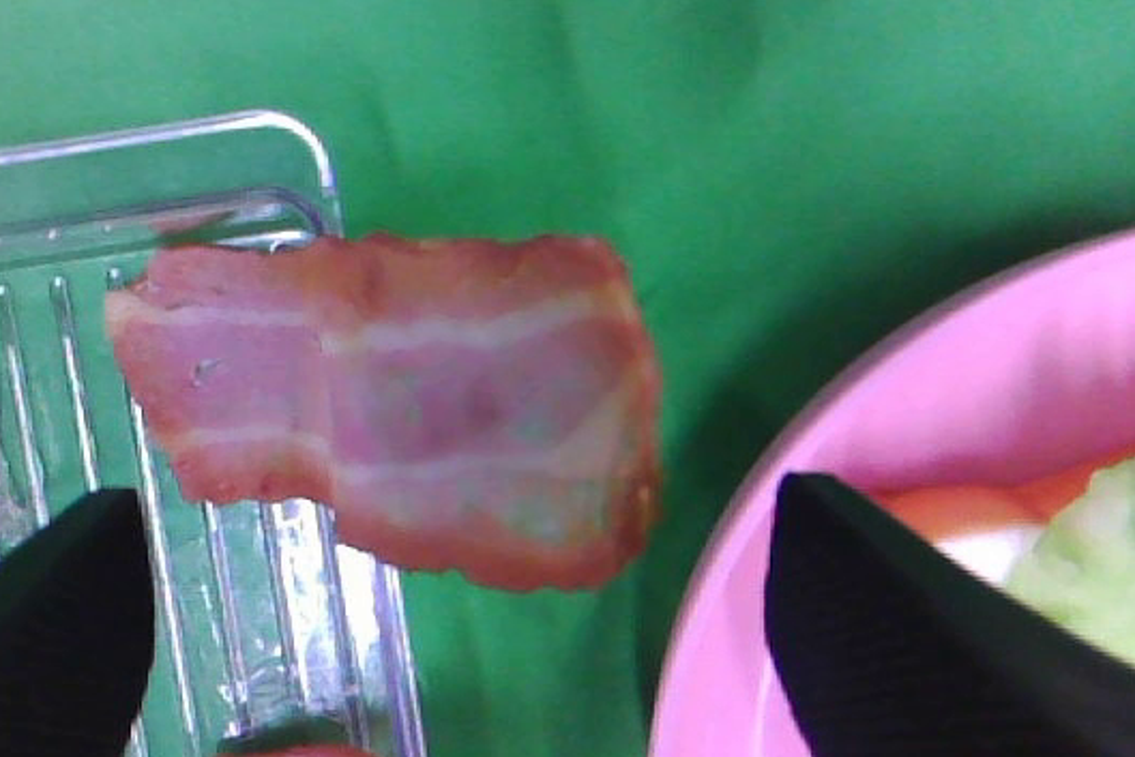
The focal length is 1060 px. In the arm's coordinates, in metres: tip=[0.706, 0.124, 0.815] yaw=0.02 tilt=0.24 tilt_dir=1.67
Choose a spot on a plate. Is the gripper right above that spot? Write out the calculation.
Plate: at (1011, 382)
Where the gripper would land: (451, 530)
Offset right in the picture ~ 0.102 m
Offset up in the picture ~ 0.005 m
Picture right, in the arm's axes = (cos(yaw), sin(yaw)) = (cos(0.02), sin(0.02)) = (1.000, 0.020)
Picture up, in the arm's axes = (-sin(yaw), cos(yaw)) = (-0.020, 1.000)
Move = offset right * picture right + offset up * picture up = 0.102 * (1.000, 0.020) + 0.005 * (-0.020, 1.000) = (0.102, 0.007) m
Target = tip + move = (0.706, 0.124) + (0.102, 0.007) = (0.808, 0.131) m
Length of the move = sqrt(0.102**2 + 0.007**2) = 0.102 m
Lined up (within 0.02 m)? 0.102 >= 0.02, so no
